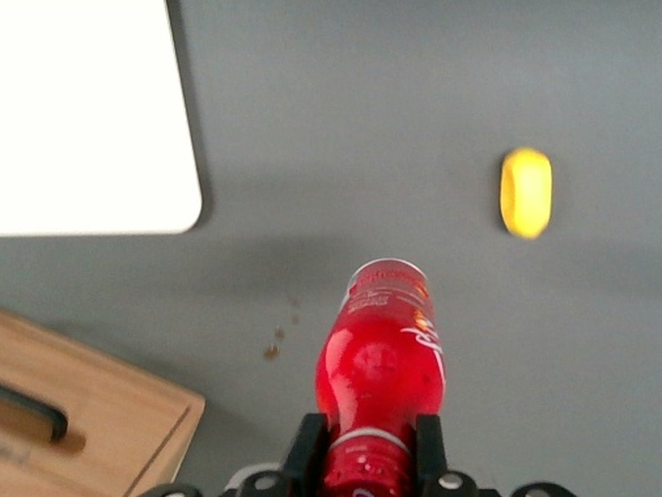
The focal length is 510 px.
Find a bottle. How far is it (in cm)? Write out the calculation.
Pixel: (380, 364)
Edge pixels: (320, 411), (436, 412)
Span in the image = √((436 − 320)² + (412 − 411)²) = 116 px
True span ≈ 3.8 cm
Depth = focal length × true span / span in the image = 510 × 3.8 / 116 = 16.7 cm
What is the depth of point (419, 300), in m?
0.229
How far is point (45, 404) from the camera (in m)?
0.458
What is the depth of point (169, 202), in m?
0.513
